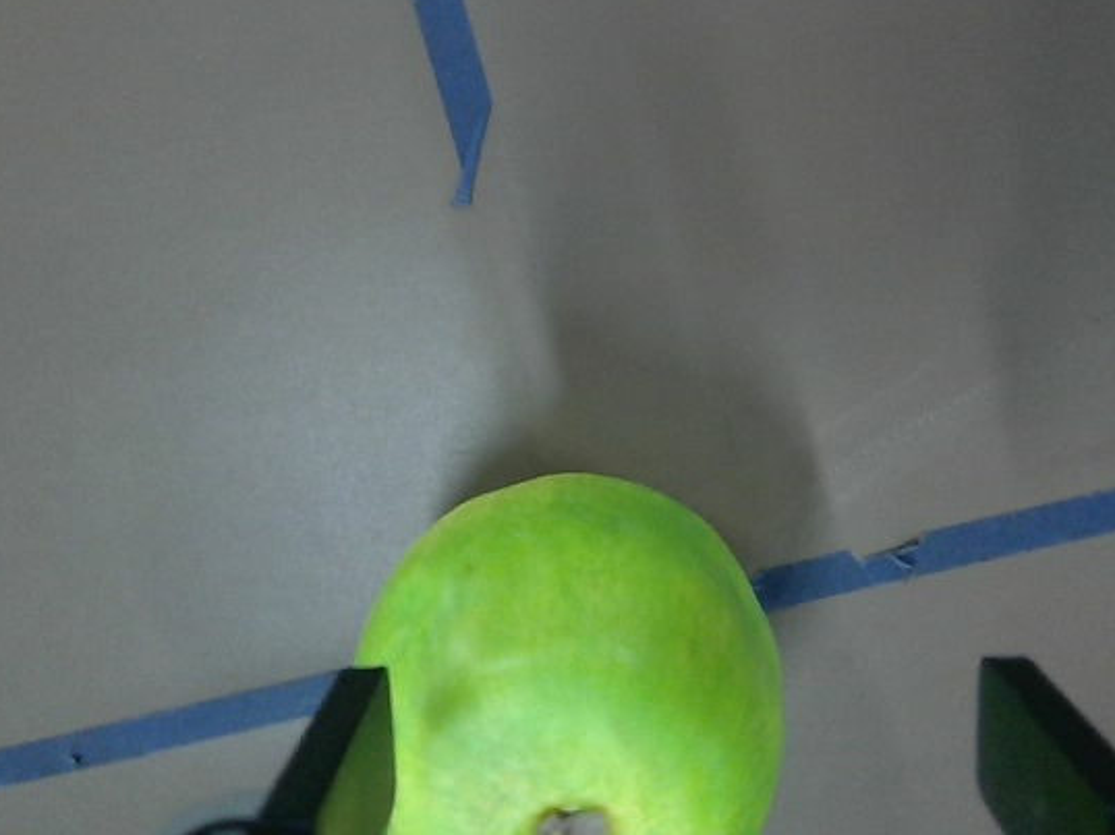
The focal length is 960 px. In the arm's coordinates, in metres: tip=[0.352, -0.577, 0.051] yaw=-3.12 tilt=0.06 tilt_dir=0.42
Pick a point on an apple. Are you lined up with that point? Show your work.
Apple: at (575, 659)
Where the gripper would land: (678, 684)
Gap right in the image ≈ -0.016 m
Gap up in the image ≈ 0.008 m
Image right, in the arm's axes = (cos(yaw), sin(yaw)) = (cos(-3.12), sin(-3.12)) = (-1.000, -0.022)
Image up, in the arm's axes = (-sin(yaw), cos(yaw)) = (0.022, -1.000)
Move = gap right × image right + gap up × image up = -0.016 × (-1.000, -0.022) + 0.008 × (0.022, -1.000) = (0.016, -0.008) m
Goal = tip + move = (0.352, -0.577) + (0.016, -0.008) = (0.368, -0.585) m
Distance to move = √(0.016² + (-0.008)²) = 0.018 m
Lined up (within 0.02 m)? 0.018 < 0.02, so yes
